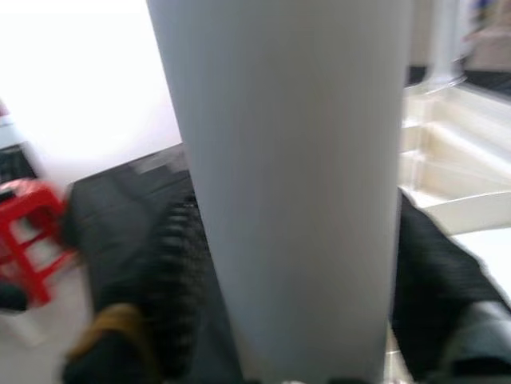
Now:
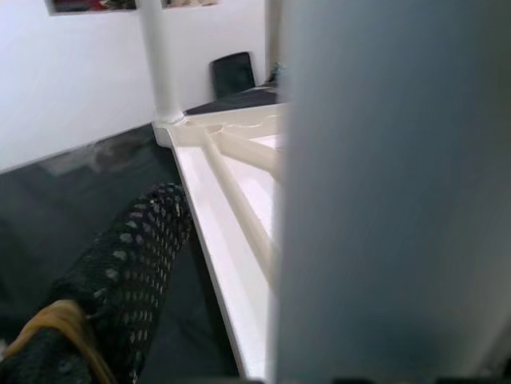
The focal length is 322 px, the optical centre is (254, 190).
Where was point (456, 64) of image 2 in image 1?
out of view
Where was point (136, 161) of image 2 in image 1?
hidden
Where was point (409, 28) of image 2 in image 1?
out of view
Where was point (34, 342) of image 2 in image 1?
on the gripper
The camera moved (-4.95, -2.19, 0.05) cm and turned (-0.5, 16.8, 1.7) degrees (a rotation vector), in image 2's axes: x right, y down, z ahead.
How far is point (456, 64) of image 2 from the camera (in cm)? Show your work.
Same point in image 1: out of view, so can't triangulate
Depth ≈ 4.9 cm
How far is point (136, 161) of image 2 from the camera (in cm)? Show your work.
Same point in image 1: hidden, so can't triangulate
Depth ≈ 48.7 cm
